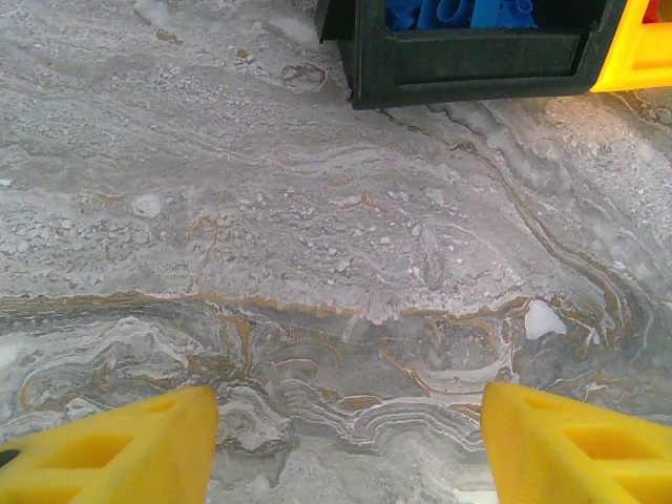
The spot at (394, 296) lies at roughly 7.0 in from the camera.
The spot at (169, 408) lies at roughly 3.1 in from the camera.
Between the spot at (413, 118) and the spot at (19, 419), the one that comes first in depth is the spot at (19, 419).
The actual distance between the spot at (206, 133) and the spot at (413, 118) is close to 3.9 in.
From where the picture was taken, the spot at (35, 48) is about 6.8 in away.
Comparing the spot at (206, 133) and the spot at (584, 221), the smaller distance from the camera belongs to the spot at (206, 133).
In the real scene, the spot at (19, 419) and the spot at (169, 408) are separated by 3.9 in, point to point.
